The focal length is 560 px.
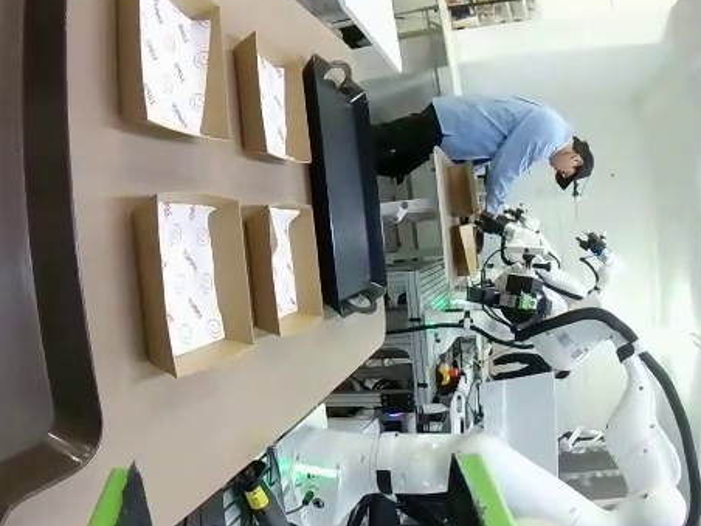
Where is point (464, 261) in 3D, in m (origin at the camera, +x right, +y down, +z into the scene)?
(0.546, -0.010, 2.657)

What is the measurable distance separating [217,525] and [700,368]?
3.95 metres

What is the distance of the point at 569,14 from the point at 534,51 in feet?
1.48

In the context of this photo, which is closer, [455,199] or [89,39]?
[89,39]

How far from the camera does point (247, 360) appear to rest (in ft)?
1.96

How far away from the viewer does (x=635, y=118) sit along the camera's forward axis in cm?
401.7

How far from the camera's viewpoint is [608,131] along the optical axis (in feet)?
13.50

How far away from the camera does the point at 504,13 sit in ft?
13.82

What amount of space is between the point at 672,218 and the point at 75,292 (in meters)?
4.50

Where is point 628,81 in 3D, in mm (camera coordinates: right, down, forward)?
(2235, -1459, 3979)

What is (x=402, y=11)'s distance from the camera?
4.13 meters

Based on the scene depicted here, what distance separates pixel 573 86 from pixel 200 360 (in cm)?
441.8

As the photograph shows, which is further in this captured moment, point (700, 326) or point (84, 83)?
point (700, 326)

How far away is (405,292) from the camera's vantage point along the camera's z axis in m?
2.59

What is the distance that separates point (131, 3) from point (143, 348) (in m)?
0.29

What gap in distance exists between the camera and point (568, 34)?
13.352 ft

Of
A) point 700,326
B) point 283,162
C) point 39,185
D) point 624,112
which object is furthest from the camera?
point 624,112

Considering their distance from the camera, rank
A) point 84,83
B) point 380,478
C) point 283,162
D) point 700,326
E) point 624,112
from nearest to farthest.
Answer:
point 84,83 → point 283,162 → point 380,478 → point 700,326 → point 624,112

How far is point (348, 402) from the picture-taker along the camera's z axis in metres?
2.70

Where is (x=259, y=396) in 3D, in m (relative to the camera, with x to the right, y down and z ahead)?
(-0.101, 0.150, 0.614)

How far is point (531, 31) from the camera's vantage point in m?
4.17

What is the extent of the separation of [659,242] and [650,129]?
90.4cm
